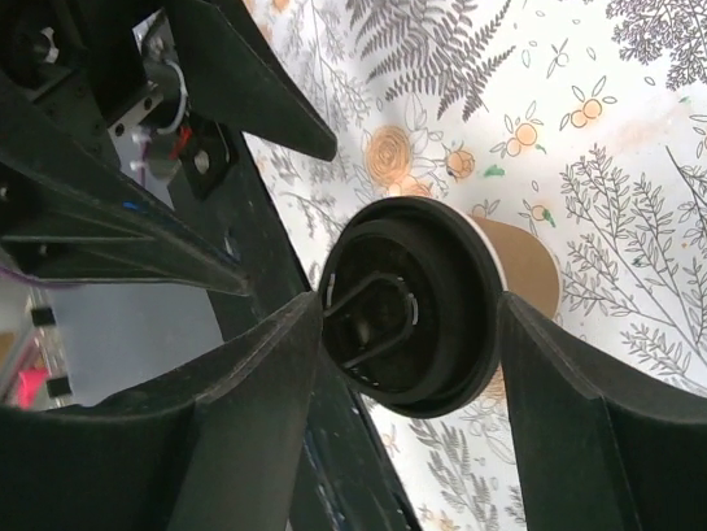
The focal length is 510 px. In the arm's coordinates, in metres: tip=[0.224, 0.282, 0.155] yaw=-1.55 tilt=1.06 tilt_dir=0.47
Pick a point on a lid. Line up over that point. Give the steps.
Lid: at (406, 312)
Going straight down, the gripper lands at: (479, 294)
Offset right in the image ≈ -0.024 m
Offset up in the image ≈ -0.006 m
Image right, in the arm's axes = (cos(yaw), sin(yaw)) = (cos(-1.55), sin(-1.55)) = (0.021, -1.000)
Image up, in the arm's axes = (-sin(yaw), cos(yaw)) = (1.000, 0.021)
Move = offset right * image right + offset up * image up = -0.024 * (0.021, -1.000) + (-0.006) * (1.000, 0.021) = (-0.007, 0.024) m
Goal = tip + move = (0.224, 0.282) + (-0.007, 0.024) = (0.217, 0.306) m
Distance to move = sqrt((-0.007)^2 + 0.024^2) = 0.025 m
Lined up to begin with (within 0.02 m)? 0.025 >= 0.02, so no
